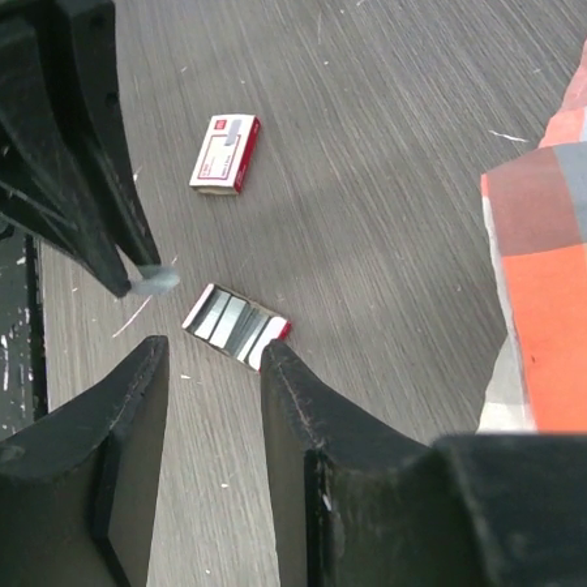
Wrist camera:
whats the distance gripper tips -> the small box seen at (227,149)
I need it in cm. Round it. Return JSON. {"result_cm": 32}
